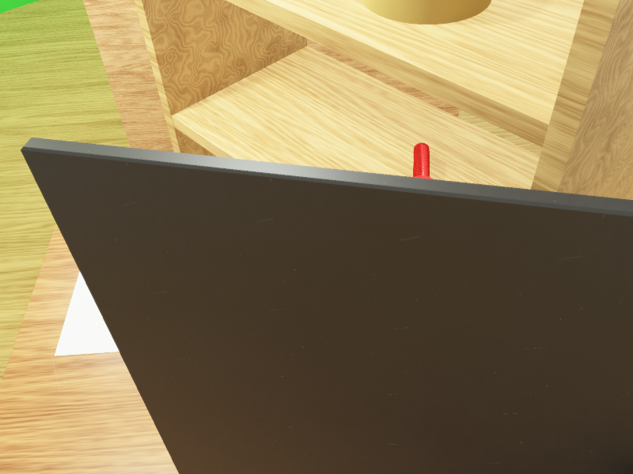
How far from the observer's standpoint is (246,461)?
39.8 centimetres

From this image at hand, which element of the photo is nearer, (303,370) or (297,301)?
(297,301)

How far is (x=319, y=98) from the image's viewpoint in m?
0.706

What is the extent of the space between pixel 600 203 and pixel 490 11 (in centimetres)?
27.6

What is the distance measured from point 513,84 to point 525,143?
202.1cm

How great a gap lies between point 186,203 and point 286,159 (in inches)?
15.88

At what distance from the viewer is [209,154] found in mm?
766

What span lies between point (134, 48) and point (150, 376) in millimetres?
974

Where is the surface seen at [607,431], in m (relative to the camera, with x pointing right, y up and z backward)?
(0.136, -0.091, -0.282)

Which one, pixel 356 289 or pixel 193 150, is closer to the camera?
pixel 356 289

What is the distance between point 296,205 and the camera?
219 mm

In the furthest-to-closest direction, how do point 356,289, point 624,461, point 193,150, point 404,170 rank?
point 193,150 > point 404,170 > point 624,461 > point 356,289

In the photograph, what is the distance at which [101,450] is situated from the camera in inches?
24.96

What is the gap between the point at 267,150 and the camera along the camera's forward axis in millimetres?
640

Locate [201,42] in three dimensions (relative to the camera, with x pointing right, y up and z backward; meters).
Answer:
(-0.128, 0.217, -0.671)

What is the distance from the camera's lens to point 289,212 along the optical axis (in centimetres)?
22.3

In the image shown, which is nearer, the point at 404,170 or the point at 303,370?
the point at 303,370

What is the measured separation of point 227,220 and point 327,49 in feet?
3.376

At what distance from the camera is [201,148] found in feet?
2.463

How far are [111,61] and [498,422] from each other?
110.4 centimetres

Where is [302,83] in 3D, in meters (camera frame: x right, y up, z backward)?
(-0.017, 0.186, -0.730)

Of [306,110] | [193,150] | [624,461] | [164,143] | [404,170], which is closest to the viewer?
[624,461]

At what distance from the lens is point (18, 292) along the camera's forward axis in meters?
1.839
